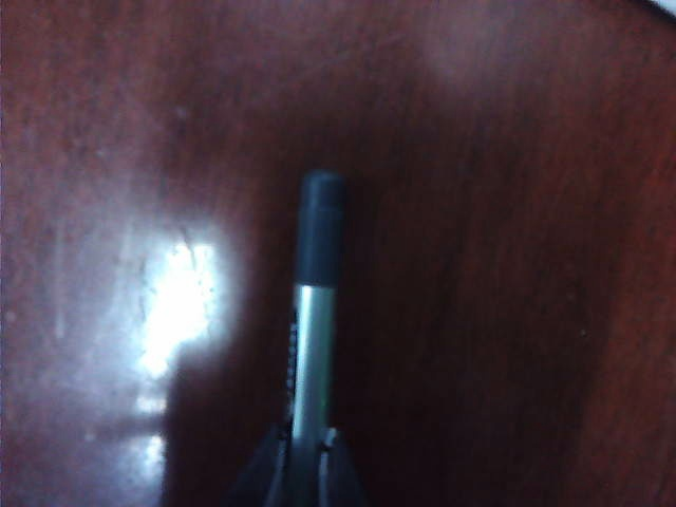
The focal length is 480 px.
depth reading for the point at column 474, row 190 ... 10 cm
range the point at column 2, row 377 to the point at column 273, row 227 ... 6 cm
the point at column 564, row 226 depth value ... 10 cm
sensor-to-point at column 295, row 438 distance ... 9 cm
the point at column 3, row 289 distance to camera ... 9 cm
